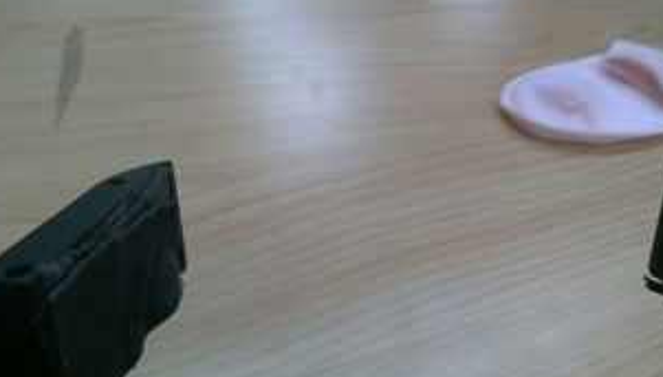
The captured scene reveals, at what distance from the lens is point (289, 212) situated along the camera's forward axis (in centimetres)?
19.3

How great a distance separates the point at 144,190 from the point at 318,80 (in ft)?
0.627

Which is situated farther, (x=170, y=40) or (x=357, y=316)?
(x=170, y=40)

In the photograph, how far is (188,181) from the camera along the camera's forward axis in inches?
7.93

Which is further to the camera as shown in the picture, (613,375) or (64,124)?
(64,124)

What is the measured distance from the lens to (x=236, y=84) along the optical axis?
0.251m

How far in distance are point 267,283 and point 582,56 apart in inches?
10.35

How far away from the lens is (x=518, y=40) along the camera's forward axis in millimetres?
312

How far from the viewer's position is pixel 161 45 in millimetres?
272

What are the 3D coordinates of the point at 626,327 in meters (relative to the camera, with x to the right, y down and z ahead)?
(0.107, 0.050, 0.166)

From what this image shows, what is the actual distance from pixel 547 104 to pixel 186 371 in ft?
0.693

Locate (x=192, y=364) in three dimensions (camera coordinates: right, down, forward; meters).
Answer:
(-0.042, 0.053, 0.149)

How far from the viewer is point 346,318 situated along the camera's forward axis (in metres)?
0.163

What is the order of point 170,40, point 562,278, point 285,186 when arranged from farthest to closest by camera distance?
point 170,40 → point 285,186 → point 562,278

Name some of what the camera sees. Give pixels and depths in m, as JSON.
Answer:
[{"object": "dark scuff", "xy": [69, 67], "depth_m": 0.250}, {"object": "pink sock", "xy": [628, 93], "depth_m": 0.270}]

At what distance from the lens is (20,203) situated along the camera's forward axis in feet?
0.614

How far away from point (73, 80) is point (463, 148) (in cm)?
19.4

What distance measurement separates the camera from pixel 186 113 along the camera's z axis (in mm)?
232
